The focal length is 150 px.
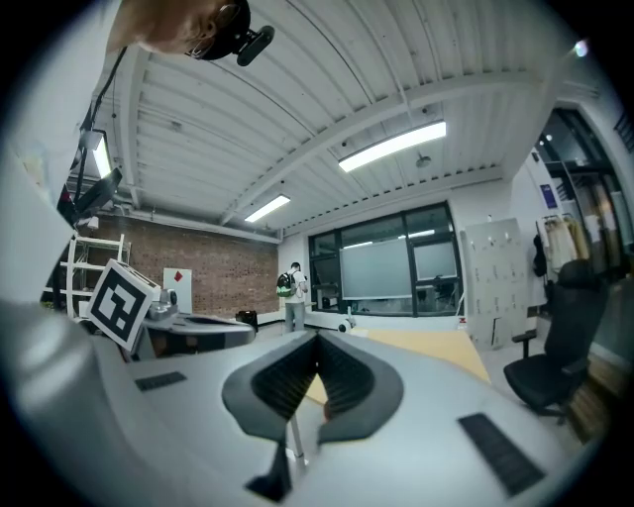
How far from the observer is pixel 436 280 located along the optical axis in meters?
2.35

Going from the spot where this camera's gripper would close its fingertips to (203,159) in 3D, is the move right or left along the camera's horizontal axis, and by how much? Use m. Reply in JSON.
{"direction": "left", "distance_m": 1.535}

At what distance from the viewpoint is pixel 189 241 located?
271.7 centimetres

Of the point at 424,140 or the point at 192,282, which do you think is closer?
the point at 424,140

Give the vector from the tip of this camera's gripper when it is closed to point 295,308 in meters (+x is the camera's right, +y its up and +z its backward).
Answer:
(-0.411, -0.916, -2.513)

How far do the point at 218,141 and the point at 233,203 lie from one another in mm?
1547

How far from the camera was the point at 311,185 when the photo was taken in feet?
7.99

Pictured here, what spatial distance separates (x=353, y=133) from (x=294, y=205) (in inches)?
81.89

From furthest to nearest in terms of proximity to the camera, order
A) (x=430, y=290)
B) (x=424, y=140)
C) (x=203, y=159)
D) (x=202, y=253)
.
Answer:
(x=202, y=253) → (x=430, y=290) → (x=203, y=159) → (x=424, y=140)

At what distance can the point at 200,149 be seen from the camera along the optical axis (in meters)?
1.32

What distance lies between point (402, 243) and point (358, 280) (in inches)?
50.47

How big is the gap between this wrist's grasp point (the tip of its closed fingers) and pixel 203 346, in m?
0.11

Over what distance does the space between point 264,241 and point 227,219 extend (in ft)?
4.19

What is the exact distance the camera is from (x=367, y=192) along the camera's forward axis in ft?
8.84

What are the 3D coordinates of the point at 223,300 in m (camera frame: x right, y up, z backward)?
(-2.264, -1.074, -3.121)

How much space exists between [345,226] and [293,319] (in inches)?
98.36

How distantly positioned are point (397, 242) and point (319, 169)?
2079 millimetres

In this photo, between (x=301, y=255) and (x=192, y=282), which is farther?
(x=301, y=255)

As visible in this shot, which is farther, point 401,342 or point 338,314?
point 338,314

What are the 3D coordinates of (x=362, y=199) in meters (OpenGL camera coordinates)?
(0.916, 1.180, -2.965)

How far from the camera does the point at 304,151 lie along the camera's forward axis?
150.0 cm

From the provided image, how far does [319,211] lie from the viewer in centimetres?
345.0

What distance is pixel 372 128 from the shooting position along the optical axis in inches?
51.96

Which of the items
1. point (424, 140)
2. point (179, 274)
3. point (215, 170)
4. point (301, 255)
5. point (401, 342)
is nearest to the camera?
point (401, 342)

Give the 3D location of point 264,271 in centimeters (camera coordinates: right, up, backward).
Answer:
(-157.4, -47.3, -414.2)

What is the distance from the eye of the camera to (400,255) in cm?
281.1

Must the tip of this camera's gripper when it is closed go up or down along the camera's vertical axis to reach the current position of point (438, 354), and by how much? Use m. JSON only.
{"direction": "down", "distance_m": 0.523}
